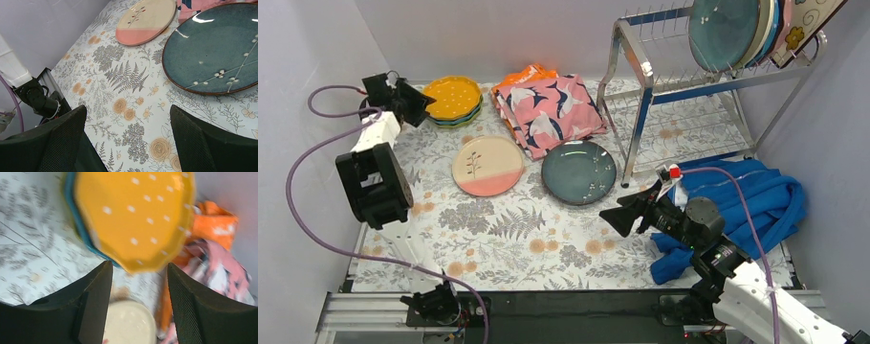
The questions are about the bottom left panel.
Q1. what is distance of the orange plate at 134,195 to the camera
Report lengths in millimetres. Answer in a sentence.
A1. The camera sees the orange plate at 134,195 at a depth of 225 millimeters.

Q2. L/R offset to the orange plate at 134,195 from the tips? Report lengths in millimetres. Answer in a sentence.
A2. Compared with the fingertips, the orange plate at 134,195 sits off to the side by 6 millimeters left.

